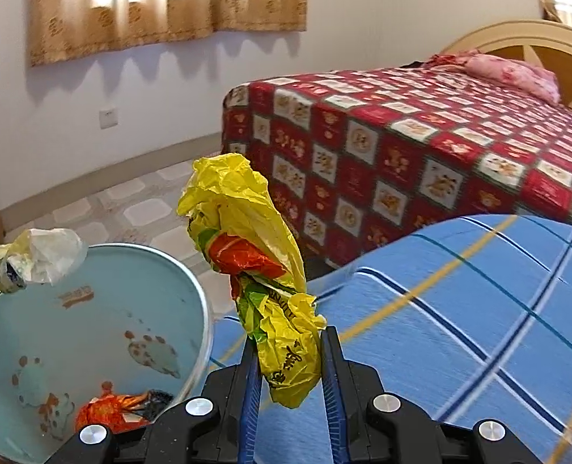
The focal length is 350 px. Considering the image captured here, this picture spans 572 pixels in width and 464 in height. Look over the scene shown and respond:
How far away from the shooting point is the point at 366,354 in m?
0.197

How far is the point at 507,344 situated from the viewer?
8.10 inches

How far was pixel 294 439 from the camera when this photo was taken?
153 millimetres

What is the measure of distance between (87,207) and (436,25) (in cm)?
264.7

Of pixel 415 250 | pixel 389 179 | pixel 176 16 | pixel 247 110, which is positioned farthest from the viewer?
pixel 176 16

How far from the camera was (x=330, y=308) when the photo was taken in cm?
23.9

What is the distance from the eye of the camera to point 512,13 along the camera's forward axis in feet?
5.555

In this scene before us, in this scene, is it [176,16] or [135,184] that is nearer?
[176,16]

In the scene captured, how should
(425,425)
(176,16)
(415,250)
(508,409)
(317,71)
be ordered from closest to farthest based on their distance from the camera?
(425,425)
(508,409)
(415,250)
(176,16)
(317,71)

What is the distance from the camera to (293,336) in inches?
4.23

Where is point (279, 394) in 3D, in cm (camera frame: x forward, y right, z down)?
(10.5, -0.2, 5.2)

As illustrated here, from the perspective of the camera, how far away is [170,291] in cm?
29.9

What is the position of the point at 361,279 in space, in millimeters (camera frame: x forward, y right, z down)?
(260, 57, 35)

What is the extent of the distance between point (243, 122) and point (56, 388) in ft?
2.924

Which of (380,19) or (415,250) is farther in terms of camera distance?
(380,19)

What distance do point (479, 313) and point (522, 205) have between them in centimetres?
39.1

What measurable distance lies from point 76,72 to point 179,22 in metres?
0.536

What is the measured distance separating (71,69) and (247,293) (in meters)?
1.632

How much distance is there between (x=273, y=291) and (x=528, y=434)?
0.188 meters

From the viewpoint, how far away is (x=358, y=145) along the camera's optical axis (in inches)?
29.07

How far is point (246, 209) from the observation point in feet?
0.401

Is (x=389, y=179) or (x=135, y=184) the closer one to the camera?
(x=389, y=179)

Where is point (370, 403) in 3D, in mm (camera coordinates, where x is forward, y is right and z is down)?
(72, 19, 39)
